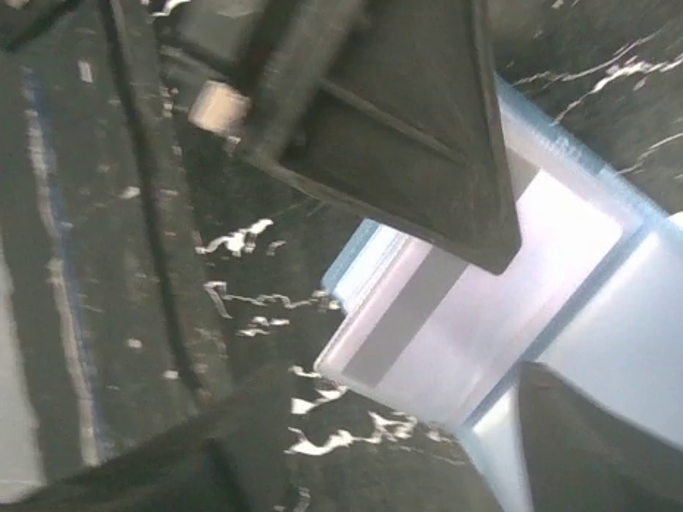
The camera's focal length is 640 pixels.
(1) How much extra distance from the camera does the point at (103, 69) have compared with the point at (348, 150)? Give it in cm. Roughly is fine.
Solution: 20 cm
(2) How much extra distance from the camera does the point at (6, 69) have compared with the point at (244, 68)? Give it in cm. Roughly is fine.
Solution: 27 cm
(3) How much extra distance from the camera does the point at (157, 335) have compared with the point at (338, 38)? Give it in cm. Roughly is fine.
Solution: 20 cm
